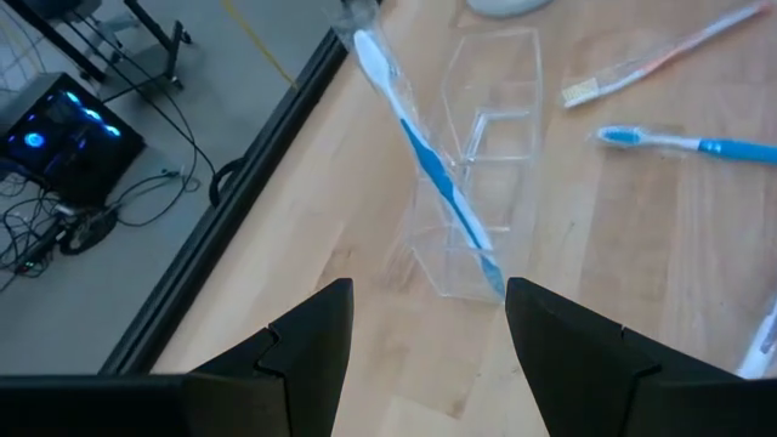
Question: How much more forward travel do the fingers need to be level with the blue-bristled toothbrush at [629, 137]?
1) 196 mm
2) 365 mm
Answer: 1) 196 mm

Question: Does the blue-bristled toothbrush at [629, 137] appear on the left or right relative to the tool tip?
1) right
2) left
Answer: 1) right

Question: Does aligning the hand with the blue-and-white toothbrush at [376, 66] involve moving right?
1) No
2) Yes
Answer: 1) No

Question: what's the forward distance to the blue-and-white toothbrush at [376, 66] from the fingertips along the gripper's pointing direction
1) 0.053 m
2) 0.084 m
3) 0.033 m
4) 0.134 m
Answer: 4) 0.134 m

